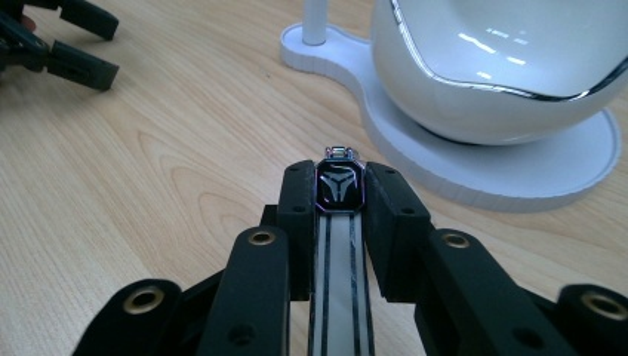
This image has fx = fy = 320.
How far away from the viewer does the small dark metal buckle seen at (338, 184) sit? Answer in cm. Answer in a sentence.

From the lens, the small dark metal buckle seen at (338, 184) is about 10.9 cm away.

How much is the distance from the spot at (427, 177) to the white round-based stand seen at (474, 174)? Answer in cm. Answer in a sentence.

In the real scene, the spot at (427, 177) and the white round-based stand seen at (474, 174) are separated by 2.6 cm, point to point.

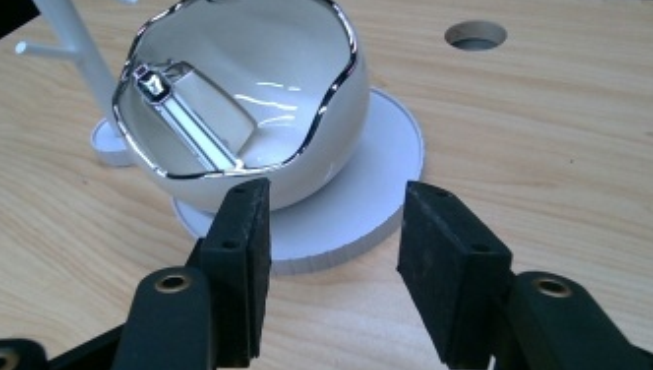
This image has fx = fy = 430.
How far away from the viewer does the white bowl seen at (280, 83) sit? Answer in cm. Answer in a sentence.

From the lens, the white bowl seen at (280, 83) is about 27.3 cm away.

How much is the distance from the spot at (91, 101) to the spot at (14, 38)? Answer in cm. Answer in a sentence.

In the real scene, the spot at (91, 101) and the spot at (14, 38) are separated by 23.6 cm, point to point.

